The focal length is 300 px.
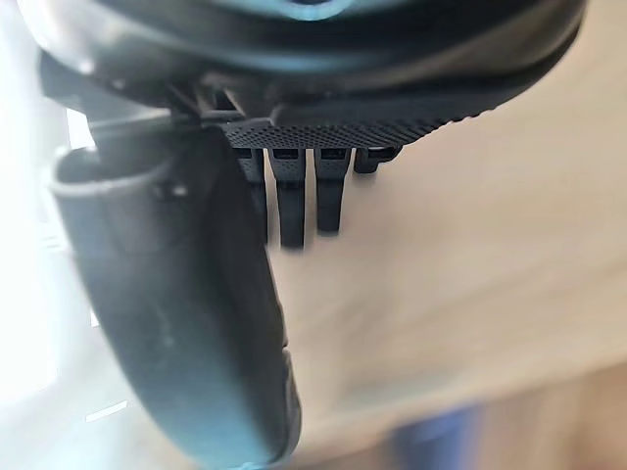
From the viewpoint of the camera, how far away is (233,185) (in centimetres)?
6.0

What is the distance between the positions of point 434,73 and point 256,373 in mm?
73

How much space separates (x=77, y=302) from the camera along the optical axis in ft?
0.622

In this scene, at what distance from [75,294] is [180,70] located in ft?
0.667

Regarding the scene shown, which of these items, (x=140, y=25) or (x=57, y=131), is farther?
(x=57, y=131)

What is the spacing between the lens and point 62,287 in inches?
7.31

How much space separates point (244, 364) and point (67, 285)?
18.5 centimetres

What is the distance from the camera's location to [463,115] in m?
0.064

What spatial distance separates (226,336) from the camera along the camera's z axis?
0.062m

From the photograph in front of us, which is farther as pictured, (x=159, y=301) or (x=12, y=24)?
(x=12, y=24)

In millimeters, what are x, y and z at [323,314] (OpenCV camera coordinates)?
(3, 58, 224)

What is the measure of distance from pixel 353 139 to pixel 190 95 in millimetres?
38

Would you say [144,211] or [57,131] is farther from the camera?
[57,131]

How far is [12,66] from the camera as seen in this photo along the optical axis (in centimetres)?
15.5

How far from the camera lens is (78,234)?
49mm

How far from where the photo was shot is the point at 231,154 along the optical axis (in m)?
0.062

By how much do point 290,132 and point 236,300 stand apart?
0.040m

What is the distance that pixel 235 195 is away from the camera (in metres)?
0.061

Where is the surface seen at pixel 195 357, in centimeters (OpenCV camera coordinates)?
(-2.6, 2.5, 6.2)

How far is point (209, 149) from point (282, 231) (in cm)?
12.2

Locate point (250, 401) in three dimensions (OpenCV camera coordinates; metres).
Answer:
(-0.017, 0.039, 0.072)
